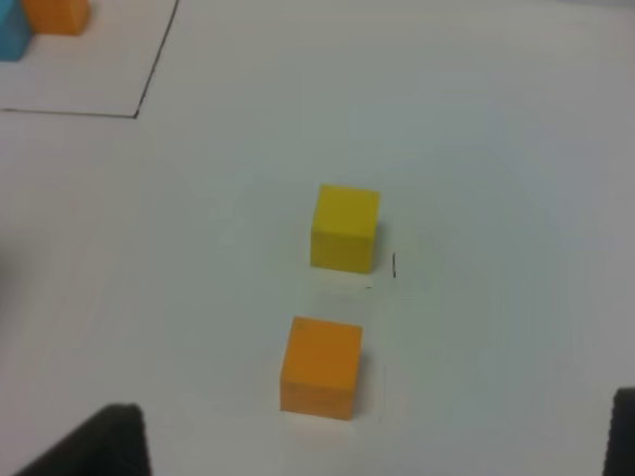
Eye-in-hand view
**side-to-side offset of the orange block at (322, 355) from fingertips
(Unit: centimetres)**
1.1 cm to the left

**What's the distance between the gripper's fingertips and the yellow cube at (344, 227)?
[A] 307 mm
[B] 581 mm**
[A] 307 mm

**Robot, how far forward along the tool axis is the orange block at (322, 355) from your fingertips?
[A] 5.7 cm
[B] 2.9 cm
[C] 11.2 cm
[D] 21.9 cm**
[D] 21.9 cm

